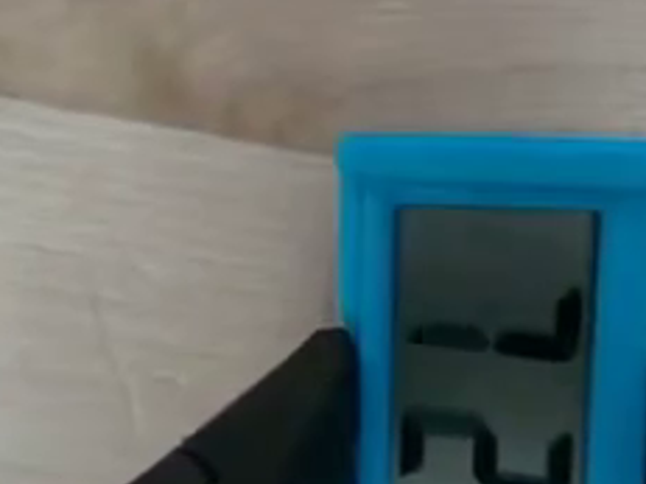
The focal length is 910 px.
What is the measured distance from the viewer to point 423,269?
0.335ft

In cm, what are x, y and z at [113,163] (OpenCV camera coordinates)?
(-2.5, -1.0, 11.2)

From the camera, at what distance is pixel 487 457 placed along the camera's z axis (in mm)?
104

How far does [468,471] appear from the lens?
105 mm

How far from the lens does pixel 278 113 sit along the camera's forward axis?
0.109 m

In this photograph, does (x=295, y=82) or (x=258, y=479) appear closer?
(x=258, y=479)

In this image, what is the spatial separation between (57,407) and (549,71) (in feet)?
0.240

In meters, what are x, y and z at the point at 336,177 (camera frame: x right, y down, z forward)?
(0.002, -0.008, 0.110)

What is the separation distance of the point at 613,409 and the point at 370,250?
1.26 inches

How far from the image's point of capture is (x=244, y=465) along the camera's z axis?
0.072 metres

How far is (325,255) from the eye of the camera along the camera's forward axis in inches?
4.37

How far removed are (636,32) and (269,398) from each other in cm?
6.0

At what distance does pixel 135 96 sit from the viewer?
0.111m

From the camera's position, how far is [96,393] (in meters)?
0.117

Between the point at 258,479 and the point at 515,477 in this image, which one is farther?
the point at 515,477

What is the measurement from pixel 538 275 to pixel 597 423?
0.058 feet

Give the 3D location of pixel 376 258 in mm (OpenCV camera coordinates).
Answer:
(6, 2, 101)

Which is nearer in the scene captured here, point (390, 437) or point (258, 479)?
point (258, 479)

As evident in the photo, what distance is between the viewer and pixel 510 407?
0.337 feet

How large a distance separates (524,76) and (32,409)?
0.241 feet
